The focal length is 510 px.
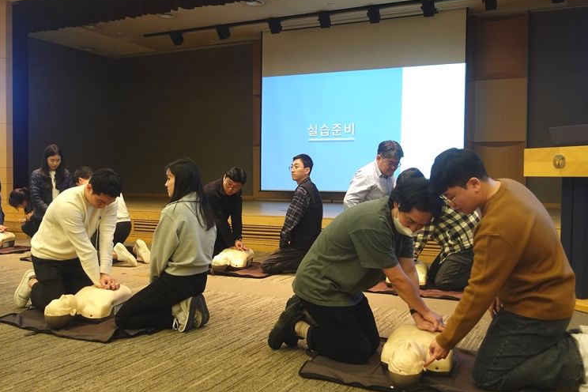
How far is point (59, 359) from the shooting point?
220 cm

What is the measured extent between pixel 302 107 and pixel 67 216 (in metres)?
5.46

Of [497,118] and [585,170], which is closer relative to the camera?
[585,170]

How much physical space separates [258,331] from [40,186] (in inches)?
128

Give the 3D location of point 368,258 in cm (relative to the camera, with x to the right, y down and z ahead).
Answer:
(28, 23, 194)

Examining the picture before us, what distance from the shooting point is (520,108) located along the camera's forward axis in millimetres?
6925

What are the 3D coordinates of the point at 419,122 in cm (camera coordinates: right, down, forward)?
(166, -98, 681)

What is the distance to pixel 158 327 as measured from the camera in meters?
2.62

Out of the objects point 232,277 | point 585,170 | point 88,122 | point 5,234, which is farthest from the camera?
point 88,122

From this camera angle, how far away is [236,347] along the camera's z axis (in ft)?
7.80

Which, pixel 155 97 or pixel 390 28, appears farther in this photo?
pixel 155 97

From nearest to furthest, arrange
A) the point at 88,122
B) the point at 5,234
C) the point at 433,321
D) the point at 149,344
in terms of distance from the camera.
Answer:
the point at 433,321, the point at 149,344, the point at 5,234, the point at 88,122

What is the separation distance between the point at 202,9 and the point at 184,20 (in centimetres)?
60

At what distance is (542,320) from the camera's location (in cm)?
179

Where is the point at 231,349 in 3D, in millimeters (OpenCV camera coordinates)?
(-283, 702, 2342)

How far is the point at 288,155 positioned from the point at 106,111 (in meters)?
4.39

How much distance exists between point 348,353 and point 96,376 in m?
1.00

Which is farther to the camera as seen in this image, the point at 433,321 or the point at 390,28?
the point at 390,28

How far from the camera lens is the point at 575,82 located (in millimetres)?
6743

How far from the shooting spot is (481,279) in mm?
1694

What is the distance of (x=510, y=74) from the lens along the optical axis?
6944 mm

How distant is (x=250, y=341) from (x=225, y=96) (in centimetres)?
722

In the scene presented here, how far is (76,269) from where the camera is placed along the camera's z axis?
2.91m
